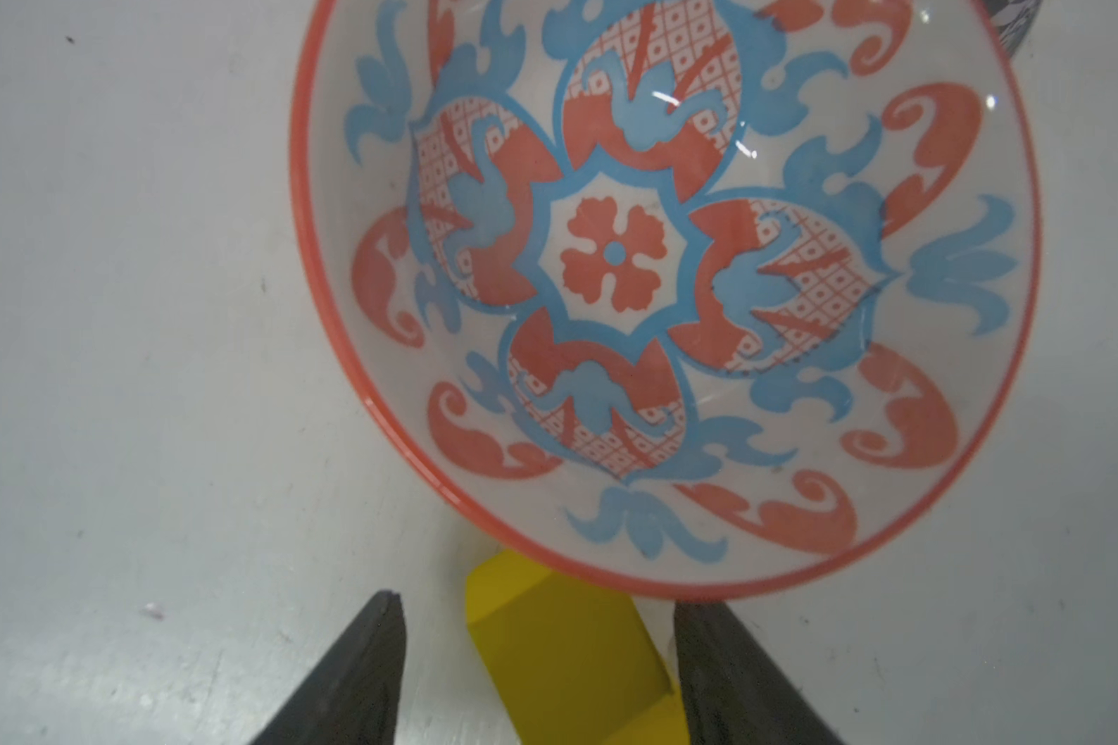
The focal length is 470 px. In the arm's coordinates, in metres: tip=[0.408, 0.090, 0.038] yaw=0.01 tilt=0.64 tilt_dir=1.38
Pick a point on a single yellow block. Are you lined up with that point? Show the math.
Single yellow block: pixel (567, 647)
Going straight down, the gripper lands at: (530, 612)
Error right in the picture ≈ 0.008 m
Error up in the picture ≈ -0.006 m
Picture right, in the arm's axes = (cos(yaw), sin(yaw)) = (cos(0.01), sin(0.01)) = (1.000, 0.010)
Picture up, in the arm's axes = (-sin(yaw), cos(yaw)) = (-0.010, 1.000)
Move = error right × picture right + error up × picture up = 0.008 × (1.000, 0.010) + (-0.006) × (-0.010, 1.000) = (0.008, -0.006) m
Goal = tip + move = (0.408, 0.090) + (0.008, -0.006) = (0.416, 0.084) m
Distance to move = √(0.008² + (-0.006)²) = 0.010 m
Lined up (within 0.02 m)? 0.010 < 0.02, so yes
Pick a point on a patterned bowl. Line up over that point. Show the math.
Patterned bowl: pixel (662, 119)
Going straight down, the gripper lands at: (530, 612)
Error right in the picture ≈ 0.034 m
Error up in the picture ≈ 0.106 m
Picture right, in the arm's axes = (cos(yaw), sin(yaw)) = (cos(0.01), sin(0.01)) = (1.000, 0.010)
Picture up, in the arm's axes = (-sin(yaw), cos(yaw)) = (-0.010, 1.000)
Move = error right × picture right + error up × picture up = 0.034 × (1.000, 0.010) + 0.106 × (-0.010, 1.000) = (0.033, 0.106) m
Goal = tip + move = (0.408, 0.090) + (0.033, 0.106) = (0.441, 0.196) m
Distance to move = √(0.033² + 0.106²) = 0.111 m
Lined up before the move (within 0.02 m)? 0.111 ≥ 0.02, so no
